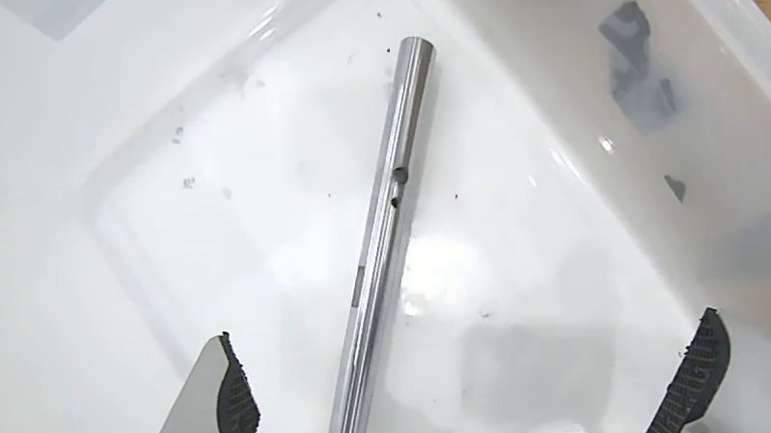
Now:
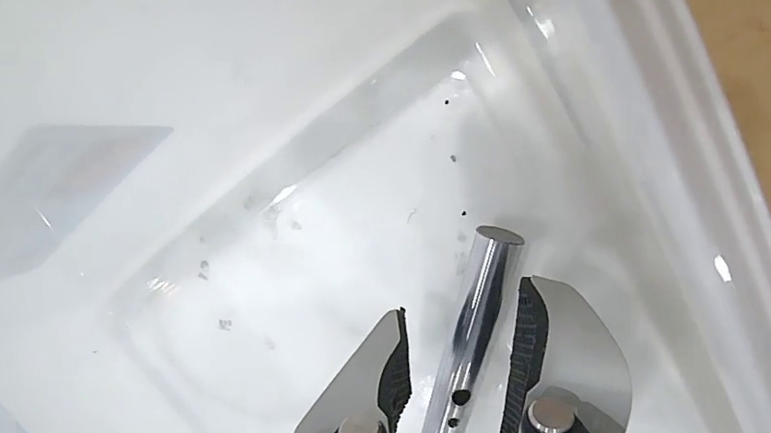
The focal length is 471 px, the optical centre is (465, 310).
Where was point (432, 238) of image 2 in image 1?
[366, 74]
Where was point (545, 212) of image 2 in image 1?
[446, 41]
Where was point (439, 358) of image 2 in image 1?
[374, 173]
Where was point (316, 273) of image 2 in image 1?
[273, 119]
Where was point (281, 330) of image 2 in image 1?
[238, 178]
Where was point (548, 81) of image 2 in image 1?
out of view
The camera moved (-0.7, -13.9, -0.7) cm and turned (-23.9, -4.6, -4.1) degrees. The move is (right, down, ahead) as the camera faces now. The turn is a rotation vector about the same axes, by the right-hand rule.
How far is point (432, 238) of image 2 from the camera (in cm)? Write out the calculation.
Match in image 1: (366, 74)
Lens distortion: small
With the camera's turn undone = (366, 74) rotated by (23.9, 4.6, 4.1) degrees = (406, -263)
Disparity in y = -263 - 238 = -501 px
Pixels from centre = -263 - 310 = -573 px
Depth = (focal length * move down - pixels from centre * move ahead) / disparity = (471 * (-13.9) - (-573) * (-0.7)) / (-501) = (-6546.9 - 401.1) / (-501) = -6948 / (-501) = 13.9 cm
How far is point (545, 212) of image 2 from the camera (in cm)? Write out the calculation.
Match in image 1: (446, 41)
Lens distortion: small
With the camera's turn undone = (446, 41) rotated by (23.9, 4.6, 4.1) degrees = (522, -330)
Disparity in y = -330 - 212 = -542 px
Pixels from centre = -330 - 310 = -640 px
Depth = (focal length * move down - pixels from centre * move ahead) / disparity = (471 * (-13.9) - (-640) * (-0.7)) / (-542) = (-6546.9 - 448) / (-542) = -6994.9 / (-542) = 12.9 cm
